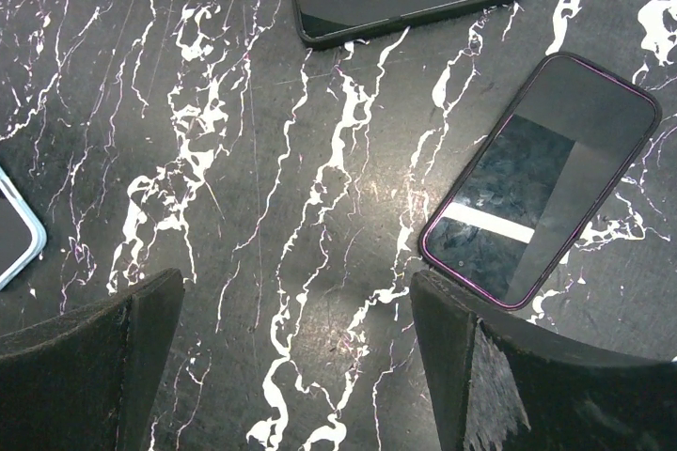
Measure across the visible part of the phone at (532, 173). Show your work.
True span ≈ 7.5 cm
Edges: (485, 140), (592, 215)
Span in pixels = √((592 − 485)² + (215 − 140)²) = 131 px
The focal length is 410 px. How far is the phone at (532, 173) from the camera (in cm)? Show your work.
Depth = focal length × true span / span in pixels = 410 × 7.5 / 131 = 23.5 cm
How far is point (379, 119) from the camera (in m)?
0.272
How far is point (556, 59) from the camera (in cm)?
24.2
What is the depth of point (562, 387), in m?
0.061
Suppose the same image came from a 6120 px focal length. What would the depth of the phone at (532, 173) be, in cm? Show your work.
Depth = focal length × true span / span in pixels = 6120 × 7.5 / 131 = 350.4 cm
